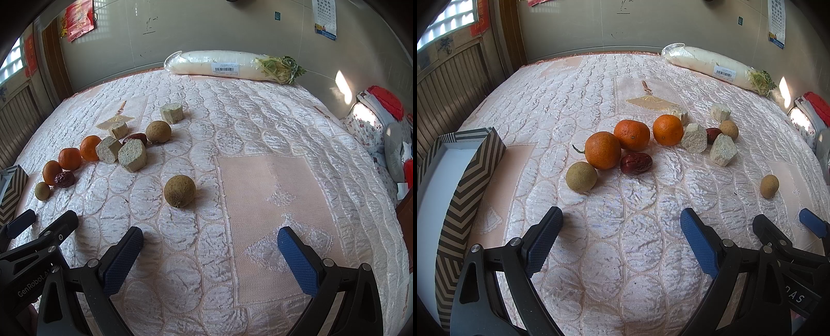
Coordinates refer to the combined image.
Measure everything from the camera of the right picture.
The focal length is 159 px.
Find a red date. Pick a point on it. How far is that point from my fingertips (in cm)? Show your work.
Where the fingertips would meet: at (621, 210), depth: about 13.1 cm
Red date: at (636, 163), depth: about 12.8 cm
Ahead = object depth - fingertip depth = 12.8 - 13.1 = -0.3 cm
Right of the fingertips: about 1.2 cm
Down from the fingertips: about -3.9 cm
Distance = sqrt(ahead^2 + right^2 + down^2) = sqrt((-0.3)^2 + 1.2^2 + (-3.9)^2) = 4.1 cm
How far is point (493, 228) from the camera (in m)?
0.103
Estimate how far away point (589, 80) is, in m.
0.270
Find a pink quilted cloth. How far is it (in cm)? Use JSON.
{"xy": [623, 258], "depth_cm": 9.9}
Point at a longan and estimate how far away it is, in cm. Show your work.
Position in the image: (581, 177)
Edges: (571, 189), (590, 164)
Size in pixels = sqrt((590 - 571)^2 + (189 - 164)^2) = 31 px
Actual size: about 2.5 cm
Depth = focal length * actual size / size in pixels = 159 * 2.5 / 31 = 12.8 cm
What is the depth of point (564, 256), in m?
0.098
